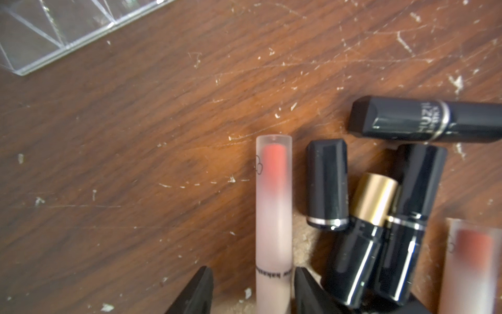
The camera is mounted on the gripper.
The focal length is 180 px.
Q: What's the camera depth reading for the tube located at (384, 118)? Tell me briefly.
A: Approximately 9 cm.
Q: How far across, left or right, is the tube located at (384, 118) from the jaws? Tell me briefly.
A: Just about 6 cm right.
Q: What up/down adjustment of the end effector, in its own frame, centers it on the tube located at (384, 118)? Answer in a sentence.
A: Jog 7 cm up.
